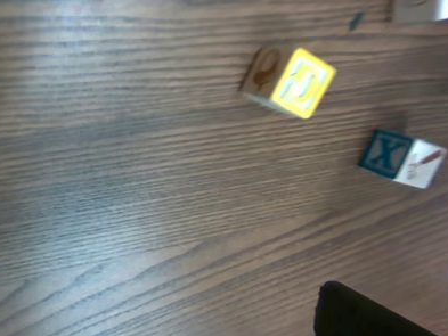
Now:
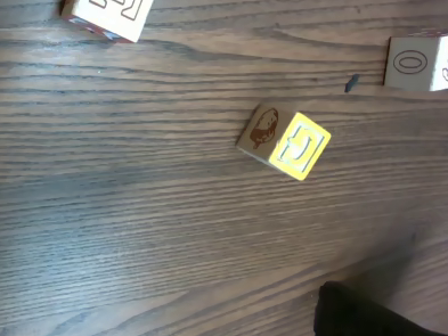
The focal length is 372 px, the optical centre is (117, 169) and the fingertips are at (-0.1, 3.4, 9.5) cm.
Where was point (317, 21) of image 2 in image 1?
out of view
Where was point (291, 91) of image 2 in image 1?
[293, 33]
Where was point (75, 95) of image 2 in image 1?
[77, 46]
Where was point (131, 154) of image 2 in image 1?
[136, 103]
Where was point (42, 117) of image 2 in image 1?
[47, 70]
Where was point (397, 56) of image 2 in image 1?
out of view
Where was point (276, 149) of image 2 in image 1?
[277, 87]
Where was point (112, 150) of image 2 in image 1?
[117, 100]
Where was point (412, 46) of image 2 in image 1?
out of view
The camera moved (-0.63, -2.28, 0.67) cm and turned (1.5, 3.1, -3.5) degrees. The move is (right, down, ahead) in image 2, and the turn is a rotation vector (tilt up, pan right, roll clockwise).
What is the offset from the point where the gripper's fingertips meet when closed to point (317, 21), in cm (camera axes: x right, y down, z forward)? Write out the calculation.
Same point in image 1: out of view, so can't triangulate
Estimated depth ≈ 20.9 cm
Right of the camera ≈ 11.4 cm
Down from the camera ≈ -8.5 cm
From the fingertips = (right, down, depth) − fingertips = (11.4, -8.5, 20.9) − (-0.1, 3.4, 9.5) = (11.5, -11.9, 11.4) cm
Between the fingers? no
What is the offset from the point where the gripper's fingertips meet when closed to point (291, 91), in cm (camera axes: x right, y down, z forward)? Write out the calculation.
Same point in image 1: (293, 33)
Lens distortion: small
With the camera's turn undone = (293, 33) rotated by (-1.5, -3.1, 3.5) degrees = (275, 57)
Disparity in y = 57 − 91 = -34 px
Pixels from centre = 57 − 169 = -112 px
Depth = (focal length × move down − pixels from centre × move ahead) / disparity = (372 × (-2.28) − (-112) × 0.67) / (-34) = (-848.16 − (-75.04)) / (-34) = -773.12 / (-34) = 22.7 cm
Right of the camera = (x − centre x) × depth / focal length = (291 − 117) × 22.7 / 372 = 10.6 cm
Down from the camera = (y − centre y) × depth / focal length = (91 − 169) × 22.7 / 372 = -4.8 cm
From the fingertips = (right, down, depth) − fingertips = (10.6, -4.8, 22.7) − (-0.1, 3.4, 9.5) = (10.7, -8.2, 13.2) cm
Between the fingers? no
